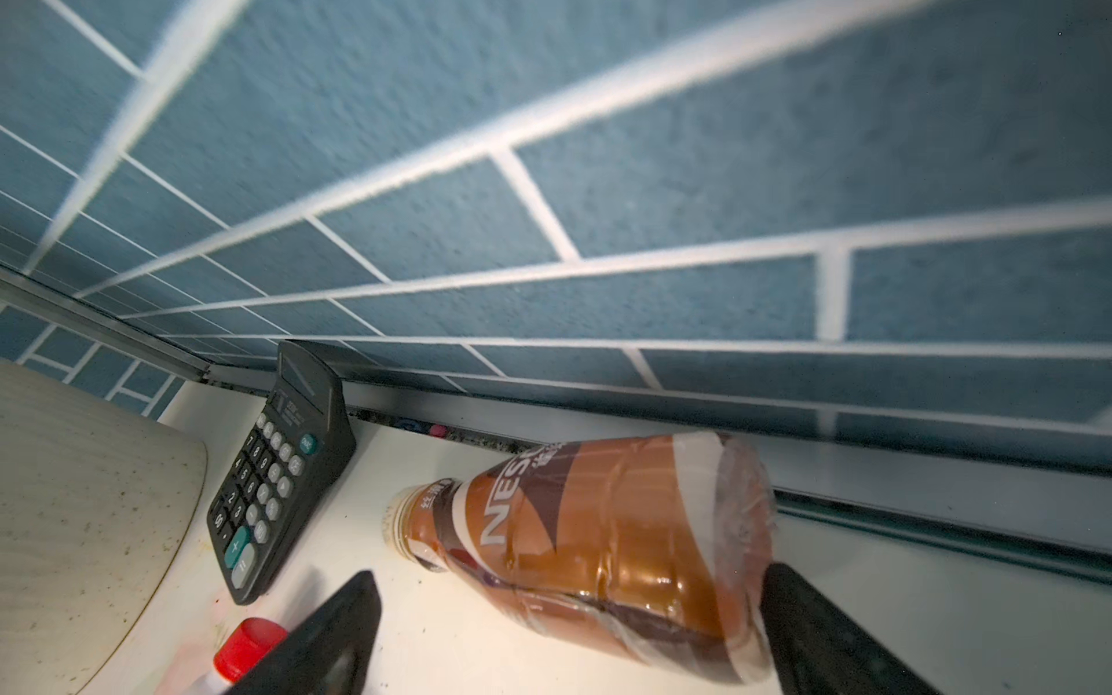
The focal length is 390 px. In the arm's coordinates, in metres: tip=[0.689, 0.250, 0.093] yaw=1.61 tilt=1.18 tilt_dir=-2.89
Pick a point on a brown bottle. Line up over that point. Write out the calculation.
Brown bottle: at (611, 539)
Going straight down, the gripper lands at: (569, 591)
Error right in the image ~ 0.013 m
Error up in the image ~ 0.008 m
Image right, in the arm's axes = (cos(yaw), sin(yaw)) = (cos(1.61), sin(1.61)) = (-0.039, 0.999)
Image up, in the arm's axes = (-sin(yaw), cos(yaw)) = (-0.999, -0.039)
Move = error right * image right + error up * image up = 0.013 * (-0.039, 0.999) + 0.008 * (-0.999, -0.039) = (-0.008, 0.013) m
Target = tip + move = (0.689, 0.250) + (-0.008, 0.013) = (0.681, 0.263) m
Length of the move = sqrt((-0.008)**2 + 0.013**2) = 0.015 m
Lined up to begin with (within 0.02 m)? 0.015 < 0.02, so yes
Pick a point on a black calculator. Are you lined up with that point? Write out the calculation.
Black calculator: at (299, 445)
Going straight down, the gripper lands at: (569, 591)
Error right in the image ~ -0.223 m
Error up in the image ~ 0.106 m
Image right, in the arm's axes = (cos(yaw), sin(yaw)) = (cos(1.61), sin(1.61)) = (-0.039, 0.999)
Image up, in the arm's axes = (-sin(yaw), cos(yaw)) = (-0.999, -0.039)
Move = error right * image right + error up * image up = -0.223 * (-0.039, 0.999) + 0.106 * (-0.999, -0.039) = (-0.097, -0.227) m
Target = tip + move = (0.689, 0.250) + (-0.097, -0.227) = (0.592, 0.023) m
Length of the move = sqrt((-0.097)**2 + (-0.227)**2) = 0.247 m
Lined up (within 0.02 m)? 0.247 >= 0.02, so no
